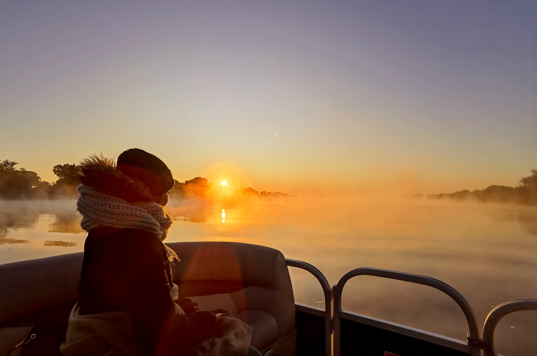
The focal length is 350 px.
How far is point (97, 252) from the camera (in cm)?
113.6
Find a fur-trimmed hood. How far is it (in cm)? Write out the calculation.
Position in the image: (113, 180)
Edges: (80, 163), (158, 201)
Span in the image = sqrt((158 - 80)**2 + (201 - 163)**2) = 87 px
Physical span ~ 30.1 cm
Distance = focal length * physical span / span in the image = 350 * 30.1 / 87 = 121.1 cm
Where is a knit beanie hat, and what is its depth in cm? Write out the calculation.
Position in the image: (146, 170)
Edges: (121, 154), (172, 187)
Span in the image = sqrt((172 - 121)**2 + (187 - 154)**2) = 61 px
Physical span ~ 22.9 cm
Distance = focal length * physical span / span in the image = 350 * 22.9 / 61 = 131.4 cm
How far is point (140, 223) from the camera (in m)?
1.18
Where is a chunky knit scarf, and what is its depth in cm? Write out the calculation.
Position in the image: (122, 214)
Edges: (77, 201), (168, 228)
Span in the image = sqrt((168 - 77)**2 + (228 - 201)**2) = 95 px
Physical span ~ 32.3 cm
Distance = focal length * physical span / span in the image = 350 * 32.3 / 95 = 119.0 cm
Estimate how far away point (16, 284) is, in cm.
153.9
